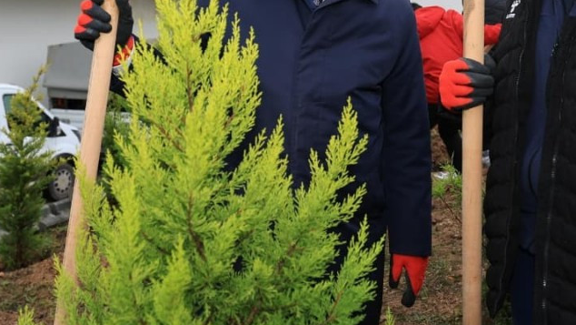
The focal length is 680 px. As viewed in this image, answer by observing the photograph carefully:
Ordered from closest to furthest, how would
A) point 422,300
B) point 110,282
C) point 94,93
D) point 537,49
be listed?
point 110,282 → point 537,49 → point 94,93 → point 422,300

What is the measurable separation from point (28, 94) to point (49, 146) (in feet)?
9.16

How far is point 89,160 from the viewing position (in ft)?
7.41

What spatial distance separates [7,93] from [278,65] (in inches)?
328

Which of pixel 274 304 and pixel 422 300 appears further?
pixel 422 300

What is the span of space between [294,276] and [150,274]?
32 cm

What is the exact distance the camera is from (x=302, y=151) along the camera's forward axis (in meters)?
2.23

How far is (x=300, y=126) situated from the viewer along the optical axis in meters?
2.22

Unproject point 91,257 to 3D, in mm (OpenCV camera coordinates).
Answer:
(-452, 215, 1638)

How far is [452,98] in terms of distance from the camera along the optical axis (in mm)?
2166

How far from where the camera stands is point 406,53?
2451mm

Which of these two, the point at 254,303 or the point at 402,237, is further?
the point at 402,237

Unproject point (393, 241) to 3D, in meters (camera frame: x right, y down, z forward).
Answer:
(0.39, 0.29, 2.54)

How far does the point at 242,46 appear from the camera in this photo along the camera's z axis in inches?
90.7

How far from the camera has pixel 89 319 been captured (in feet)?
5.22

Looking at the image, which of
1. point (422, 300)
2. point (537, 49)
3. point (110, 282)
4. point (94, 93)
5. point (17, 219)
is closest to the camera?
point (110, 282)

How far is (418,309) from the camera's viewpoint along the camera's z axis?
4632 millimetres

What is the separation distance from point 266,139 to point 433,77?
3.73 m

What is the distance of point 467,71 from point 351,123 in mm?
614

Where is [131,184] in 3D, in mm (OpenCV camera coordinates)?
(-339, 45, 1523)

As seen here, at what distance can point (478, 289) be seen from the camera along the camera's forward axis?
2340 millimetres

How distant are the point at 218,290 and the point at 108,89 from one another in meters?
1.16

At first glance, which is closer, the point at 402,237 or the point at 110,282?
the point at 110,282
